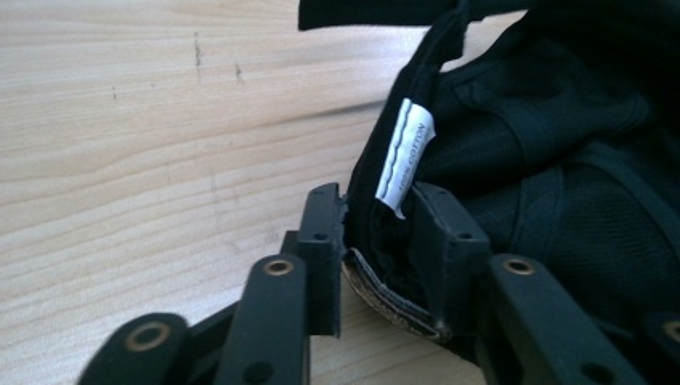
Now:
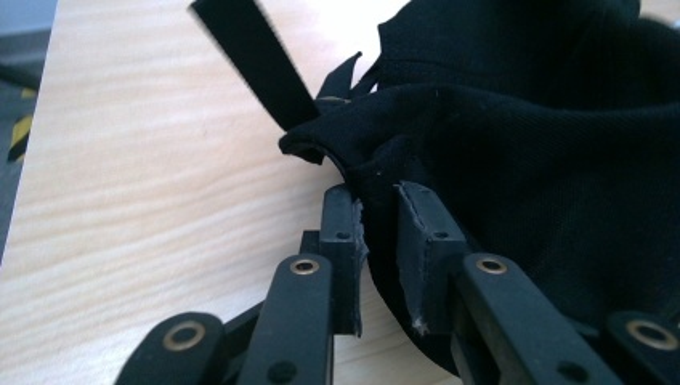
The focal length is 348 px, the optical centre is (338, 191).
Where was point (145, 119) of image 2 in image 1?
[36, 74]
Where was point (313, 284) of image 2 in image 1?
on the gripper
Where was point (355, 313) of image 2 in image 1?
on the gripper
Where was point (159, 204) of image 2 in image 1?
[36, 188]
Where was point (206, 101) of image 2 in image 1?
[121, 57]
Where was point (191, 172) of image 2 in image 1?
[87, 148]
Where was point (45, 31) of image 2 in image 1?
out of view
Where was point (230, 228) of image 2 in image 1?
[126, 225]
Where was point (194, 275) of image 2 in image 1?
[68, 287]
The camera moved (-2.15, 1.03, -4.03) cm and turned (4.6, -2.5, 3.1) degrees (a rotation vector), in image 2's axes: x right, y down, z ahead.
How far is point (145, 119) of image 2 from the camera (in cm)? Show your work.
Same point in image 1: (36, 74)
Lens distortion: small
With the camera's turn undone = (36, 74) rotated by (-4.6, 2.5, -3.1) degrees = (63, 123)
Shift in x = 63 - 145 = -82 px
Pixels from centre = 63 - 338 = -275 px
Depth = (focal length · move right - pixels from centre · move ahead) / shift = (348 · (-2.15) - (-275) · (-4.03)) / (-82) = (-748.2 - 1108.25) / (-82) = -1856.45 / (-82) = 22.6 cm
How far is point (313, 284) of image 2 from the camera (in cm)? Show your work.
Same point in image 1: it moves with the camera, so can't triangulate
Depth by eye ≈ 6.5 cm
